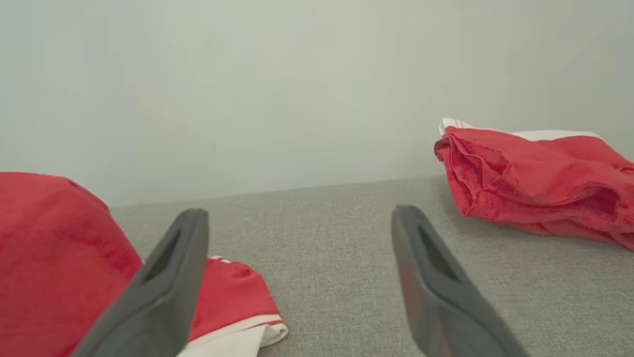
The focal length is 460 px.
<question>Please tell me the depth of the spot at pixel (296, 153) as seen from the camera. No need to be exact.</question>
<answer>60 cm</answer>
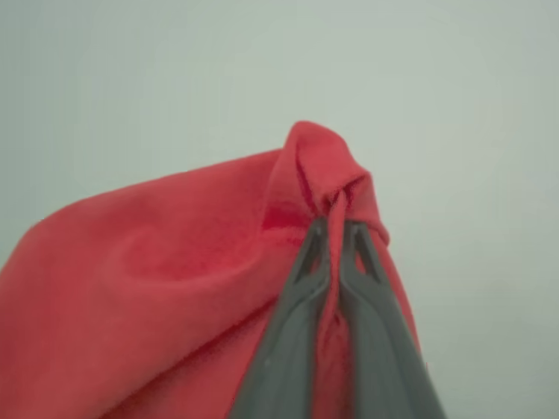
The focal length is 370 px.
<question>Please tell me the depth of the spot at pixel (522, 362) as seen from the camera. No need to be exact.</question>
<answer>39 cm</answer>
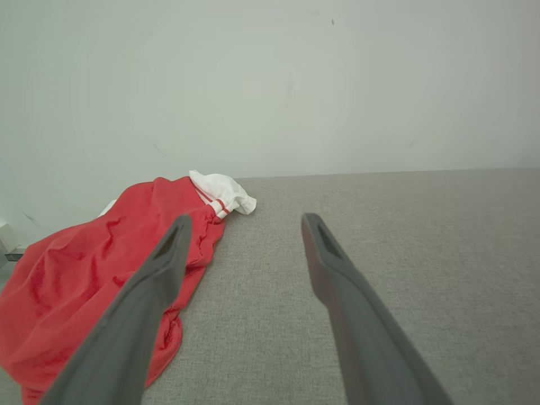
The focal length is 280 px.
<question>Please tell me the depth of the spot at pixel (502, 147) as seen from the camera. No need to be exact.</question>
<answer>64 cm</answer>
